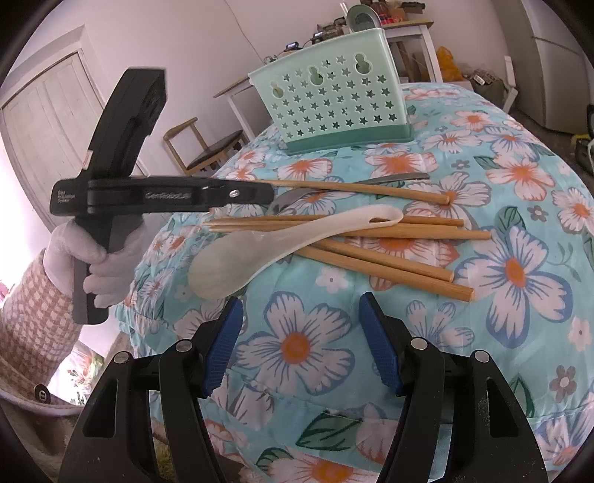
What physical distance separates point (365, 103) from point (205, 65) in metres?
2.065

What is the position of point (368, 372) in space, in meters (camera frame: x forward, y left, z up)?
(0.084, -0.028, -0.055)

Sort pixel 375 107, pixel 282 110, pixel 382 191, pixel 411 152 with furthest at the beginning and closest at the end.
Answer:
pixel 282 110 → pixel 375 107 → pixel 411 152 → pixel 382 191

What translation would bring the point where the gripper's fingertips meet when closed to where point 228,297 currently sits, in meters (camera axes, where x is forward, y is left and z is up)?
(0.023, 0.054, -0.001)

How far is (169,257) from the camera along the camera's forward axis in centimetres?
24.0

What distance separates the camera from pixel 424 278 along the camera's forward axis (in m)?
0.102

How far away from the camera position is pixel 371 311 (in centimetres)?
9.3

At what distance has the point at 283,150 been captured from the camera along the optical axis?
13.20 inches

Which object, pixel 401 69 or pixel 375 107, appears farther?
pixel 401 69

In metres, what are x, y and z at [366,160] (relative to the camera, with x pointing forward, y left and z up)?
(0.214, -0.063, 0.085)

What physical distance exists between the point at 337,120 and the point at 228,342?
26.6 cm

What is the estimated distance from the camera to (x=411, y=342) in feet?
0.237

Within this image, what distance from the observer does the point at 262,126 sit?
2.022 metres

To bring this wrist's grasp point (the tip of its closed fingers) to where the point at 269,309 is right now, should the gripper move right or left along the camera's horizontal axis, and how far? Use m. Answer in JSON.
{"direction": "left", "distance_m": 0.022}

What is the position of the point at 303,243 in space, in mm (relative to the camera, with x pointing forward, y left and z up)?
(143, 0, 0)

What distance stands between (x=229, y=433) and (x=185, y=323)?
9.2 centimetres

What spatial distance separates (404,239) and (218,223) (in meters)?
0.178

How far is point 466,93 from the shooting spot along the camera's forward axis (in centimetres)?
26.2

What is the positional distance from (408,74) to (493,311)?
5.687ft

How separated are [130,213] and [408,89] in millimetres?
459

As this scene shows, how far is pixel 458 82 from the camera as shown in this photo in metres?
1.024

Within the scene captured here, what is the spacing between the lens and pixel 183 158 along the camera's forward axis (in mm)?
1399

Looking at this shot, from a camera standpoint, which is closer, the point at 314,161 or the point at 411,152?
the point at 411,152

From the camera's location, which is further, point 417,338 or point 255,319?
point 255,319

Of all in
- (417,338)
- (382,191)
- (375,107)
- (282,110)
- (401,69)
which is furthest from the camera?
(401,69)

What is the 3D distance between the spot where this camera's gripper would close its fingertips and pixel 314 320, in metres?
0.015

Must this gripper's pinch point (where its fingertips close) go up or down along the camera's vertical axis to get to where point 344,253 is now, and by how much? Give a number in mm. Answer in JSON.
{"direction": "up", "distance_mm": 31}
